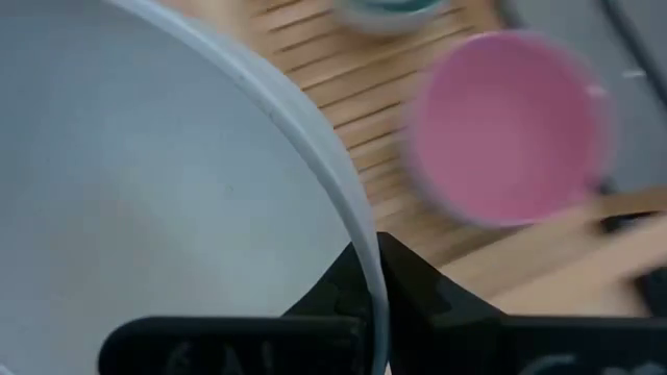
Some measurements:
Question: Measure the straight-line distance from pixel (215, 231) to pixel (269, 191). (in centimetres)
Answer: 3.1 cm

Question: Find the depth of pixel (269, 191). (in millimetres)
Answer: 117 mm

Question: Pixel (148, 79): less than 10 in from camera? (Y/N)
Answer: Y

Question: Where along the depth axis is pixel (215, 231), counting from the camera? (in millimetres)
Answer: 130 mm

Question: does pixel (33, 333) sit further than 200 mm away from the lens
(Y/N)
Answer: N

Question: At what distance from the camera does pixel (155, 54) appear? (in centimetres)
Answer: 10.2 cm

